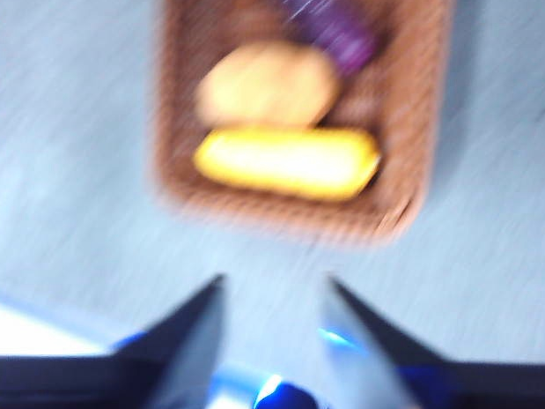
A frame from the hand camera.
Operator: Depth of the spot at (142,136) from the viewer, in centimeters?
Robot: Estimated at 37.4 centimeters.
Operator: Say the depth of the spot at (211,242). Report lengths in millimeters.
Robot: Its depth is about 357 millimeters.
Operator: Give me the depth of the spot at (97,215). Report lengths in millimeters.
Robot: Close to 399 millimeters.
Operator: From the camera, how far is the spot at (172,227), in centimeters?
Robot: About 37.0 centimeters from the camera.
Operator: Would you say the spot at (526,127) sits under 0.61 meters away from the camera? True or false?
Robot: true
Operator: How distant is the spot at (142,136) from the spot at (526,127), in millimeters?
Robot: It's about 313 millimeters.
